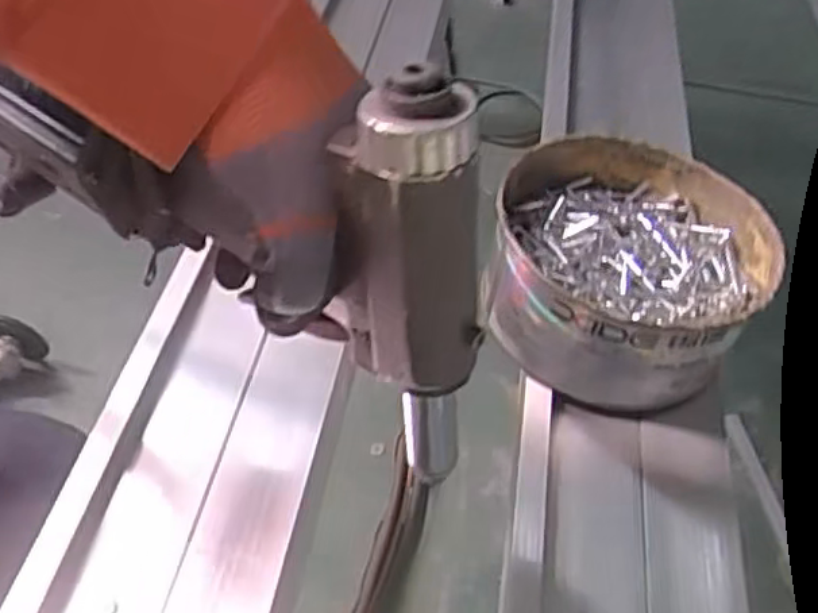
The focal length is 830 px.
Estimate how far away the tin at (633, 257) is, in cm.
51.0
